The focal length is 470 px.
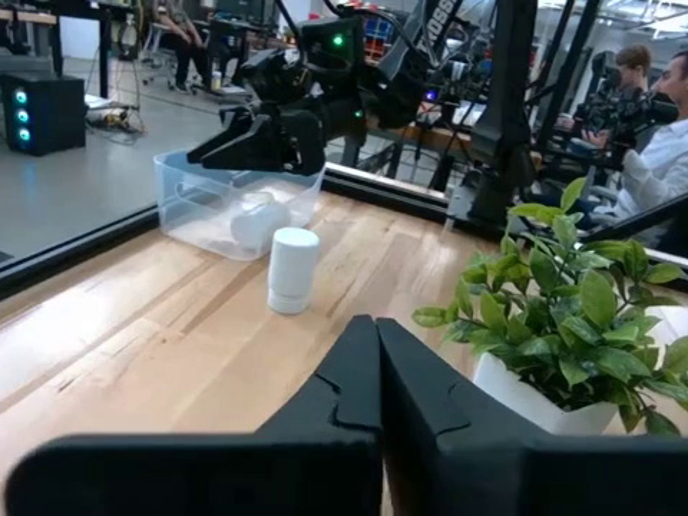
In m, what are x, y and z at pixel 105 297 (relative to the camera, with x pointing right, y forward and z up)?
(-0.209, 0.400, -0.035)

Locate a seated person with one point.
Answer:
(667, 141)

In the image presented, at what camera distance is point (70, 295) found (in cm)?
39.2

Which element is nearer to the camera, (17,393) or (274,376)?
(17,393)

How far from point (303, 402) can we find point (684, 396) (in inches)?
9.89

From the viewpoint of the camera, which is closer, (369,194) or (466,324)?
(466,324)

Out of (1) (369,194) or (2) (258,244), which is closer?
(2) (258,244)

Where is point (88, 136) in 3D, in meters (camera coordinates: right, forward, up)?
(-2.228, 3.985, 1.053)

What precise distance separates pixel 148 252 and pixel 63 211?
8.435 feet

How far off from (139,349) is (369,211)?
46.9cm

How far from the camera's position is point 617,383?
9.93 inches

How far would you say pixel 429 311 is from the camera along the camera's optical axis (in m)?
0.287

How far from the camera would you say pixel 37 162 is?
322.9cm

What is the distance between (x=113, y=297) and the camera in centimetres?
40.2

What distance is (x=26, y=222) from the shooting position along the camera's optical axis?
2.413m

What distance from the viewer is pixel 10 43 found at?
11.824ft

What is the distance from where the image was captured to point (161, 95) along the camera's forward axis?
204.98 inches

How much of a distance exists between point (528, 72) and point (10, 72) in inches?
160.57
